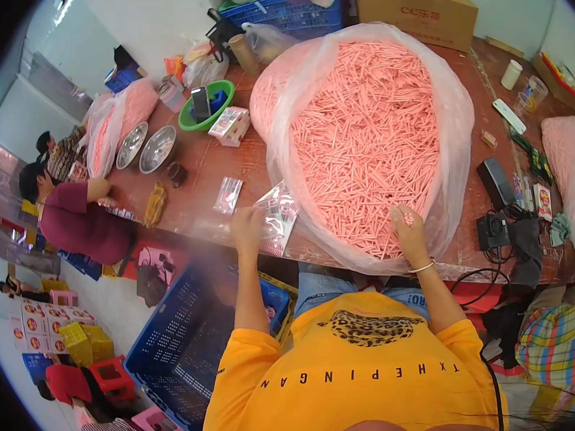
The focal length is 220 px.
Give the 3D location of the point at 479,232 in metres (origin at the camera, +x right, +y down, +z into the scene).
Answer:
(0.440, 0.039, 0.365)

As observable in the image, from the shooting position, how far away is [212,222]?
587 millimetres

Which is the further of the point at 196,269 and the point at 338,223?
the point at 196,269

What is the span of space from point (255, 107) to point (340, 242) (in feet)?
1.385

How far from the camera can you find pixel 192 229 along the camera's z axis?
60.7cm

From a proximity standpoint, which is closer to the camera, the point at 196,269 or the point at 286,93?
the point at 286,93

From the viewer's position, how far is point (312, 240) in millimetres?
484

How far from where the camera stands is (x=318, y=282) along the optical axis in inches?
23.33

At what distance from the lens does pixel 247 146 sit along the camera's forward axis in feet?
2.090

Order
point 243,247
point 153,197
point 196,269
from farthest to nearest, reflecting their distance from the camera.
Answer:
point 196,269 > point 153,197 > point 243,247

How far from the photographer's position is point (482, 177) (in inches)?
15.53

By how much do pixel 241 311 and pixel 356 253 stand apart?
0.260m

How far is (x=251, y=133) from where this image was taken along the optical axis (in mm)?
649

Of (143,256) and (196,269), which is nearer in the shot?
(196,269)

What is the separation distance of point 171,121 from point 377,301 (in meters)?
1.043

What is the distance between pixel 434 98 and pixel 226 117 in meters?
0.558

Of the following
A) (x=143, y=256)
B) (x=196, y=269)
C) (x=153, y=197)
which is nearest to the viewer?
(x=153, y=197)

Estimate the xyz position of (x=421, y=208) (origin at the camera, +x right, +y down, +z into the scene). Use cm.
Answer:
(29.5, -1.6, 42.4)

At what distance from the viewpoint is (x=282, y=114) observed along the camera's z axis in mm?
473

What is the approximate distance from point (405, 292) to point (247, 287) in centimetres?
43.2

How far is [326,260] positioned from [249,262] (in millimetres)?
169

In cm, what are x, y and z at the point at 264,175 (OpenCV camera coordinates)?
(-6.2, -10.8, 58.5)

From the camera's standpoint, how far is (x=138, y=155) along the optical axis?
0.747m
